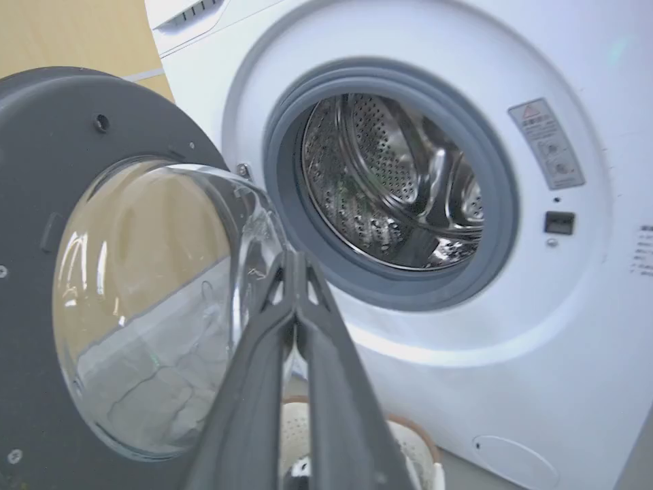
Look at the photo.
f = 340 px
deeper of the spot at (x=505, y=39) and the spot at (x=365, y=30): The spot at (x=365, y=30)
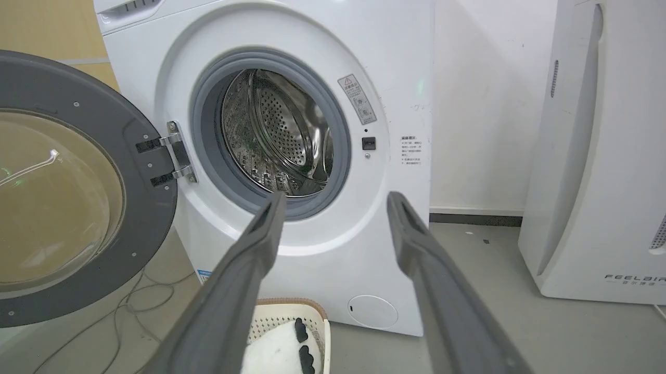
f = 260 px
deeper of the spot at (x=515, y=263) and the washing machine door seen at (x=63, y=197): The spot at (x=515, y=263)
